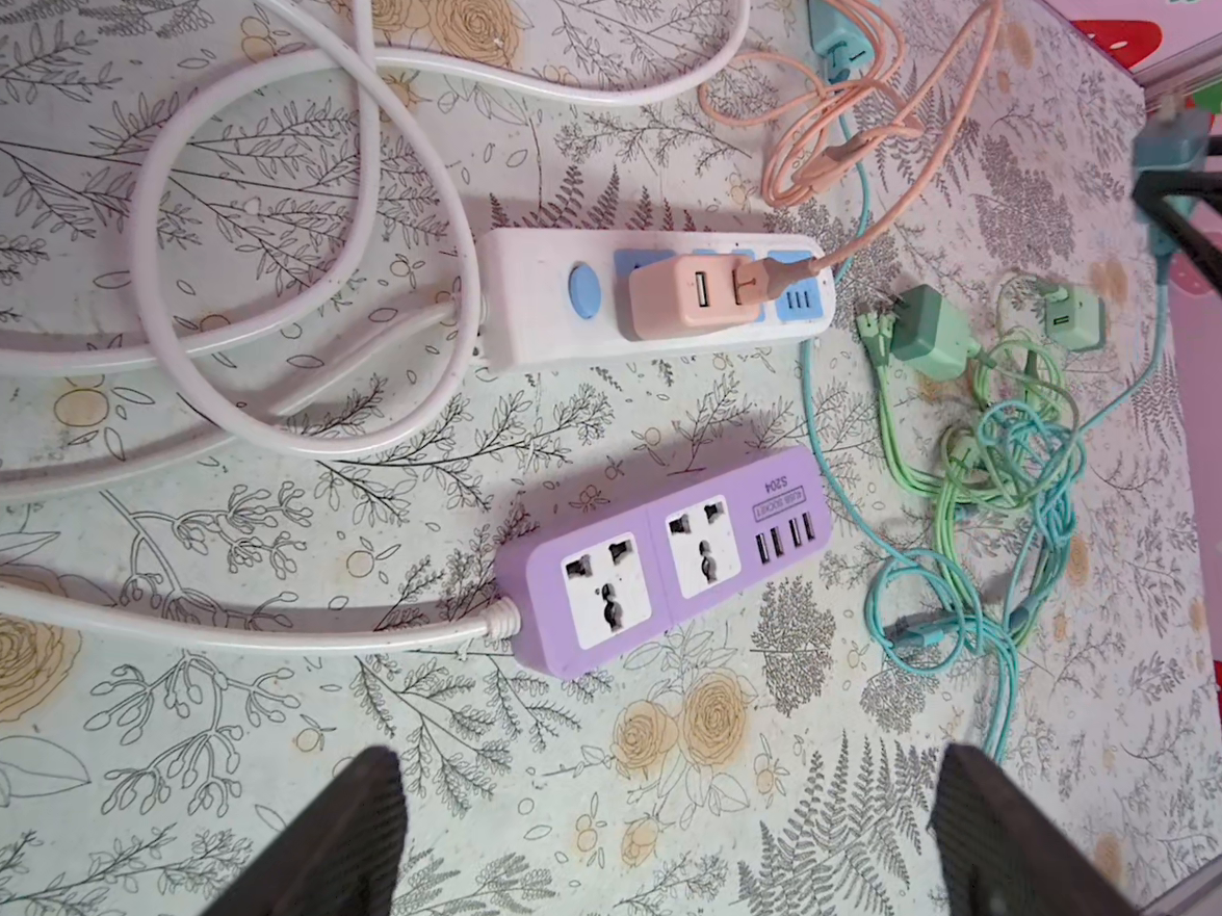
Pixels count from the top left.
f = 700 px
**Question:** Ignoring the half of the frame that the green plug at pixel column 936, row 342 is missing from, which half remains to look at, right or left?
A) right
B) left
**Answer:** A) right

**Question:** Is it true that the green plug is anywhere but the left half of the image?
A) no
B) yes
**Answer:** B) yes

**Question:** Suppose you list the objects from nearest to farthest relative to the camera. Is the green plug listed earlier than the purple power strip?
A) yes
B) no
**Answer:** B) no

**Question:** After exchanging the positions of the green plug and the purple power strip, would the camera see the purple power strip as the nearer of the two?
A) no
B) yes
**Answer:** A) no

